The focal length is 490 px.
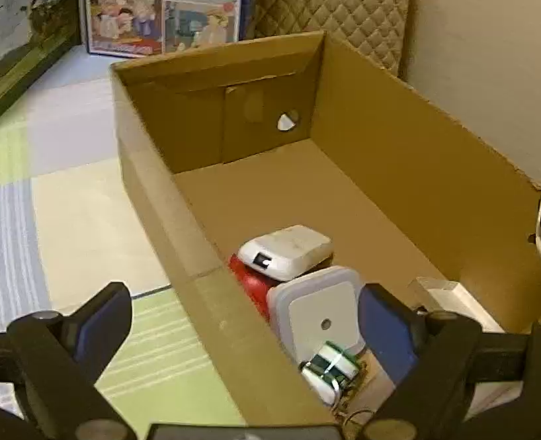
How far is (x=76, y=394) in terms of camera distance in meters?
0.070

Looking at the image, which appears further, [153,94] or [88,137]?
[88,137]

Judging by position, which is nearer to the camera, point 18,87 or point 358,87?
point 358,87

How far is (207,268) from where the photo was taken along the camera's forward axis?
0.257 meters

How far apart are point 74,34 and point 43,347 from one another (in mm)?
686

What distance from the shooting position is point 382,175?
1.480ft

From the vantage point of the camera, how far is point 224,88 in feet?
1.423

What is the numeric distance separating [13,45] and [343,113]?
392 mm

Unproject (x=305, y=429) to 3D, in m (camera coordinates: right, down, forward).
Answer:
(0.005, 0.029, 0.065)

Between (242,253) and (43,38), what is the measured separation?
1.481 ft

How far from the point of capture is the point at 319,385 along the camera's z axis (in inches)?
11.80

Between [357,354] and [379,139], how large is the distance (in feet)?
0.665

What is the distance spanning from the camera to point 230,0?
56.6 cm

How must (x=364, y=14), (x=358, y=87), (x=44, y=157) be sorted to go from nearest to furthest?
(x=358, y=87) < (x=44, y=157) < (x=364, y=14)

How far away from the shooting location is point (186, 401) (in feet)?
1.033

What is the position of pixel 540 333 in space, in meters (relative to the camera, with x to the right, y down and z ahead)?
(0.054, 0.024, 0.087)

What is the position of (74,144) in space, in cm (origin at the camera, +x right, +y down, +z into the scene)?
(-21.1, -7.9, 49.7)

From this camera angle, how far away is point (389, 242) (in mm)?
439

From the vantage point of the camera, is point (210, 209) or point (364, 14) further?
point (364, 14)

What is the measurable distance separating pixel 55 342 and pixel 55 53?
2.090 feet

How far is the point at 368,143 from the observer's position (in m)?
0.454

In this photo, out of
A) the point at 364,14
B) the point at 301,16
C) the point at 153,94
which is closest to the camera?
the point at 153,94

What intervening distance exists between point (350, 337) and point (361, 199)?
0.187 metres
